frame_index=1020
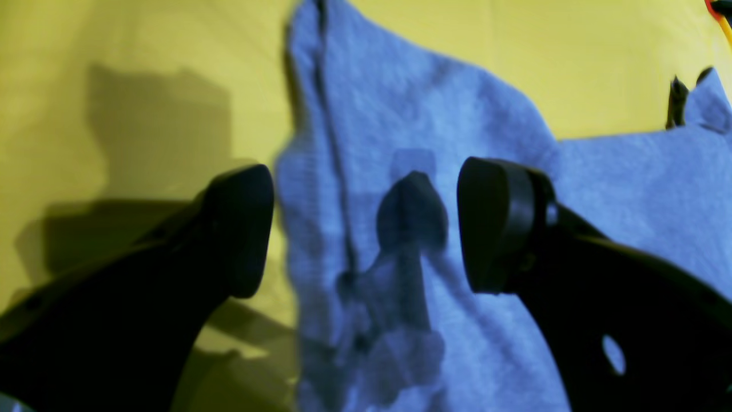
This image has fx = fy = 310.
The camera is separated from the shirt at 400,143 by 147 mm.
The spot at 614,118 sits 243 mm from the camera.
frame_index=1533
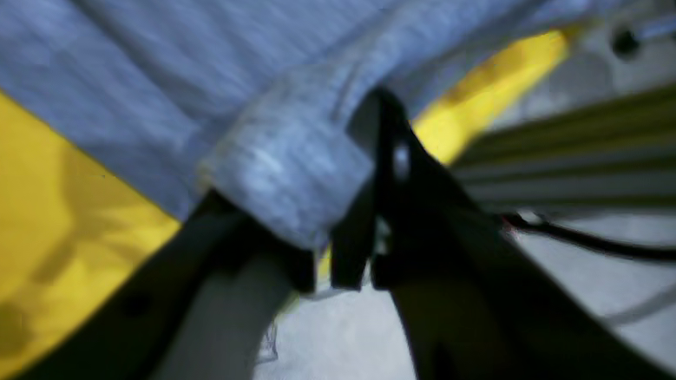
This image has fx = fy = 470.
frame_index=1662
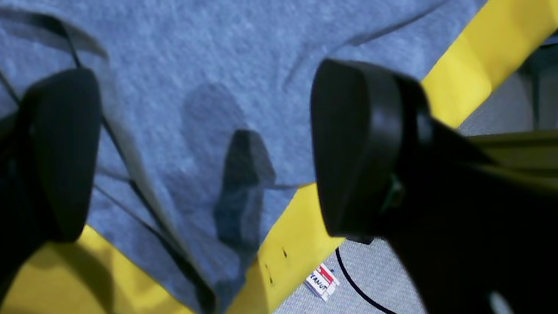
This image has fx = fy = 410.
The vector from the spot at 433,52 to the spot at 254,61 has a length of 110 mm.
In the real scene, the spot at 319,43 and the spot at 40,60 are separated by 137 mm, point to point.
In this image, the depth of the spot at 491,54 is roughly 293 mm.
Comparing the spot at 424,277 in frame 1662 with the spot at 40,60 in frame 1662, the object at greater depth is the spot at 40,60 in frame 1662.
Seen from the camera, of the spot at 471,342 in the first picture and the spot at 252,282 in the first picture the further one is the spot at 471,342 in the first picture.
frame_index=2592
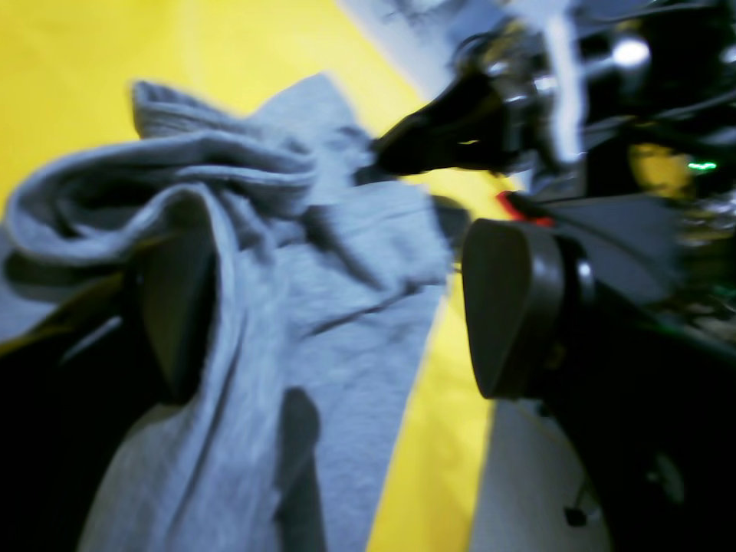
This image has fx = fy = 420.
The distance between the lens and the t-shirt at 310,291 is 246 mm.
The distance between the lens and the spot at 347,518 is 202 mm.
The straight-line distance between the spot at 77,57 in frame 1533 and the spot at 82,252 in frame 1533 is 80 mm.
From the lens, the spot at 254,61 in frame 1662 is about 201 mm away.
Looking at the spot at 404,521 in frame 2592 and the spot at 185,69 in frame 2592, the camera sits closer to the spot at 404,521 in frame 2592.
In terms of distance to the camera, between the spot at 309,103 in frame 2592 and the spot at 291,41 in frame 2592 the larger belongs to the spot at 291,41 in frame 2592.
